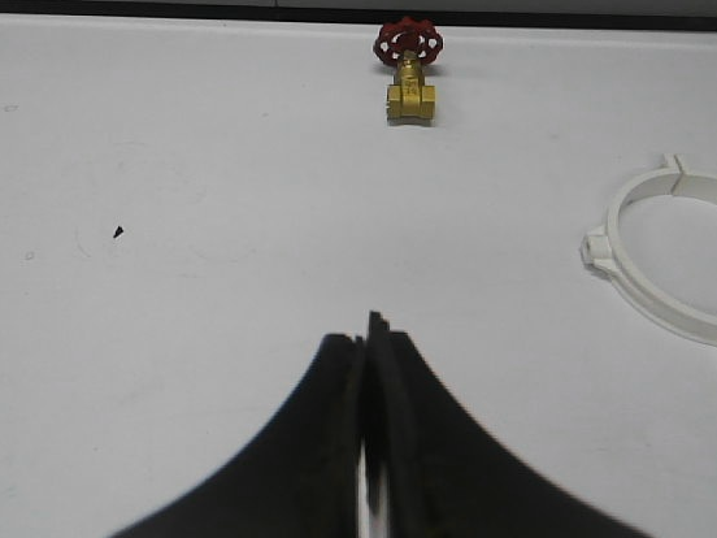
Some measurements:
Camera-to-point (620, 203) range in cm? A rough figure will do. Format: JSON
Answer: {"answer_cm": 41}
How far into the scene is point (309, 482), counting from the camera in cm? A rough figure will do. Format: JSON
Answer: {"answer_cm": 7}
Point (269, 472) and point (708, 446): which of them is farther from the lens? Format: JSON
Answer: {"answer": "point (708, 446)"}
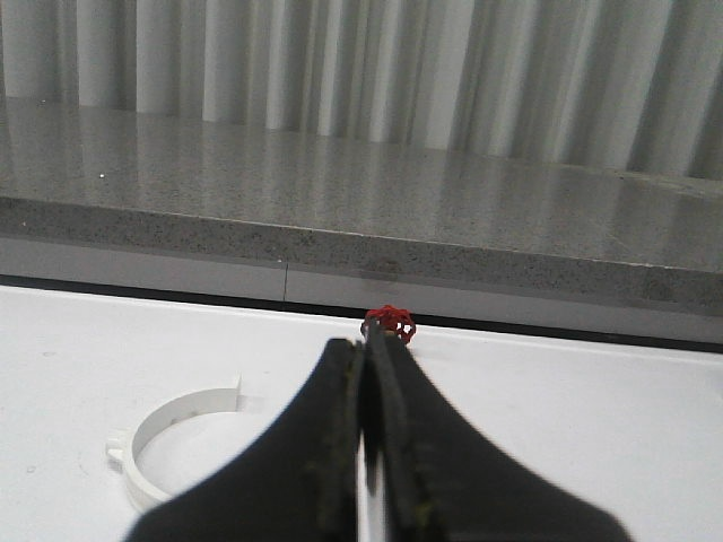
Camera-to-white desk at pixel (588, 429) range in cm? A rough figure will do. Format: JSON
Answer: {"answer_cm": 47}
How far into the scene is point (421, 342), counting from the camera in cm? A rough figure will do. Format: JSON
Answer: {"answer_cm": 57}
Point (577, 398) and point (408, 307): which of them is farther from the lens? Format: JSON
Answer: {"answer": "point (408, 307)"}
